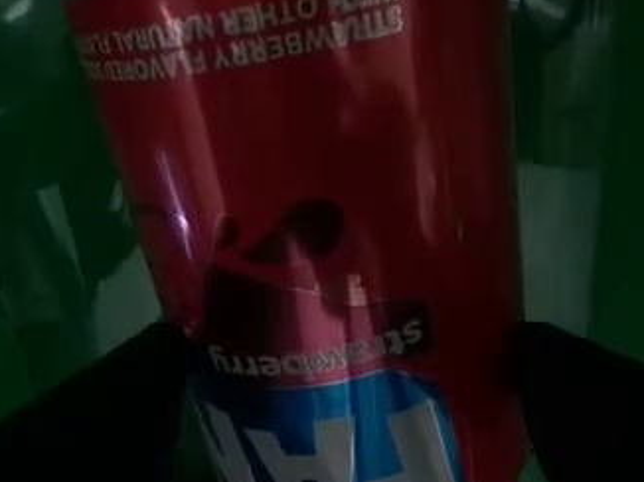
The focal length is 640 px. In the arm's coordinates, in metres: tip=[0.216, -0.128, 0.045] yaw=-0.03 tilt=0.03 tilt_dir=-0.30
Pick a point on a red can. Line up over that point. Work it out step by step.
Red can: pixel (321, 255)
Where the gripper would land: (344, 352)
Gap right in the image: about -0.006 m
Gap up in the image: about 0.024 m
Image right, in the arm's axes = (cos(yaw), sin(yaw)) = (cos(-0.03), sin(-0.03)) = (1.000, -0.030)
Image up, in the arm's axes = (-sin(yaw), cos(yaw)) = (0.030, 1.000)
Move = gap right * image right + gap up * image up = -0.006 * (1.000, -0.030) + 0.024 * (0.030, 1.000) = (-0.005, 0.024) m
Target = tip + move = (0.216, -0.128) + (-0.005, 0.024) = (0.211, -0.104) m
Distance to move = sqrt((-0.005)^2 + 0.024^2) = 0.025 m
Lined up before moving (within 0.02 m)? 0.025 >= 0.02, so no
